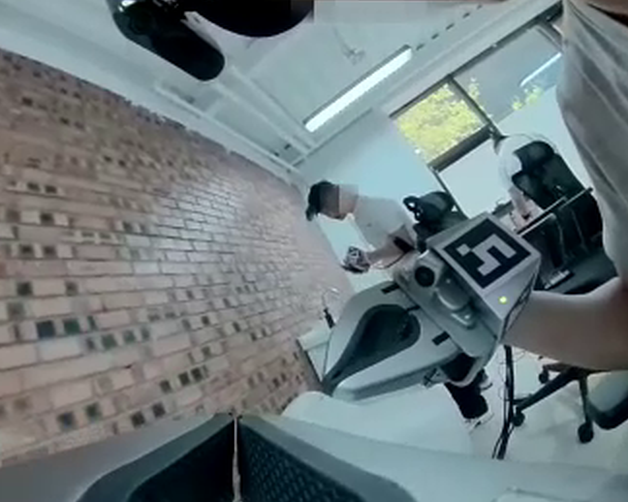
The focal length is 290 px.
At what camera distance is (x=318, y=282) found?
94.33 inches

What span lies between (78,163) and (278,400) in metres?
1.279

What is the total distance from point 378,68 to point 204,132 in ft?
5.172

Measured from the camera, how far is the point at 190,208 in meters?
1.338

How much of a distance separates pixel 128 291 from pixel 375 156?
2.936 metres

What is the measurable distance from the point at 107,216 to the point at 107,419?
681 mm

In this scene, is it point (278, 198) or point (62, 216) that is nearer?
point (62, 216)

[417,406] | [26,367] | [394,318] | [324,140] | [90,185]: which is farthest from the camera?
[324,140]

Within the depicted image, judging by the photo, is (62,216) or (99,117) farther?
(99,117)

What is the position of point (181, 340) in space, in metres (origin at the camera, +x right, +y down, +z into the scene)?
(-0.439, 0.310, 0.897)

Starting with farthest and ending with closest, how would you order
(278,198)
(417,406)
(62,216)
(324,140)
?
1. (324,140)
2. (278,198)
3. (417,406)
4. (62,216)

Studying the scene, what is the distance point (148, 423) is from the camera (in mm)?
637

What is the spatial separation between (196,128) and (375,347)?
205.3cm

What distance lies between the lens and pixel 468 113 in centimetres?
312.3

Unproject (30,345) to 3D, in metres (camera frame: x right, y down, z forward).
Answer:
(-0.638, 0.228, 0.448)

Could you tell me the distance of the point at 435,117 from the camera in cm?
322.6

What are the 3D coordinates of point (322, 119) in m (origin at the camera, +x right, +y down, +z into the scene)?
(0.116, -1.171, 2.557)

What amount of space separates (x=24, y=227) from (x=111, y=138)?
686mm

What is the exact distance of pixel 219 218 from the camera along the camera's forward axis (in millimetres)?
1542

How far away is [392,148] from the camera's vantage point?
123.95 inches

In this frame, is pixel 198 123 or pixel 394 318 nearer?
pixel 394 318

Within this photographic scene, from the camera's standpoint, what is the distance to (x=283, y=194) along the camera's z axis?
2.813 meters

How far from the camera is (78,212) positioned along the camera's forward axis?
2.434 ft
